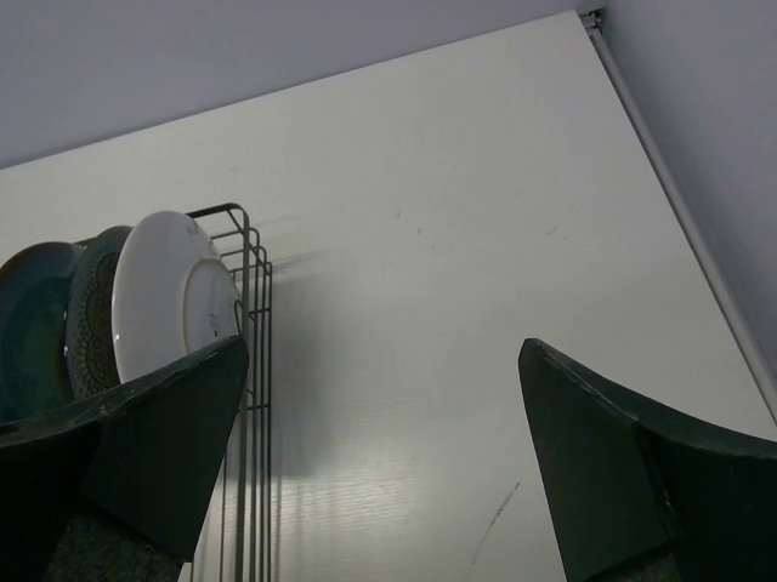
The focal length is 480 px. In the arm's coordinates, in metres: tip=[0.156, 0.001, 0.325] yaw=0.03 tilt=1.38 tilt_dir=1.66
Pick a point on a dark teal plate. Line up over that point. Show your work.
Dark teal plate: at (37, 275)
Where the gripper would land: (485, 478)
Offset right in the image ≈ -0.345 m
Offset up in the image ≈ 0.142 m
Image right, in the arm's axes = (cos(yaw), sin(yaw)) = (cos(0.03), sin(0.03)) = (1.000, 0.030)
Image up, in the arm's axes = (-sin(yaw), cos(yaw)) = (-0.030, 1.000)
Move = offset right × image right + offset up × image up = -0.345 × (1.000, 0.030) + 0.142 × (-0.030, 1.000) = (-0.349, 0.132) m
Target = tip + move = (0.156, 0.001) + (-0.349, 0.132) = (-0.193, 0.133) m
Length of the move = √((-0.349)² + 0.132²) = 0.373 m
Lined up before moving (within 0.02 m)? 0.373 ≥ 0.02, so no
